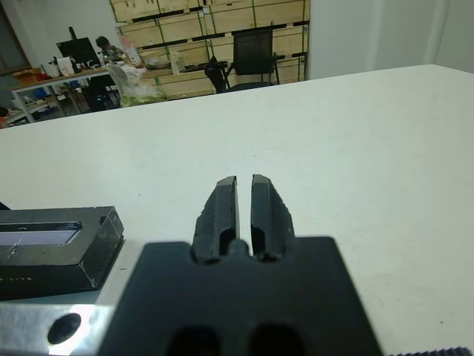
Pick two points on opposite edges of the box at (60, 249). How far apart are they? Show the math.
True span ≈ 6.4 cm
Opposite edges: (59, 209), (62, 293)
Span in the image = sqrt((62 - 59)^2 + (293 - 209)^2) = 84 px
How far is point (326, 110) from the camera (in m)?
0.384
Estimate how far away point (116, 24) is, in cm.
243.8
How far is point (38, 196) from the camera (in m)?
0.274
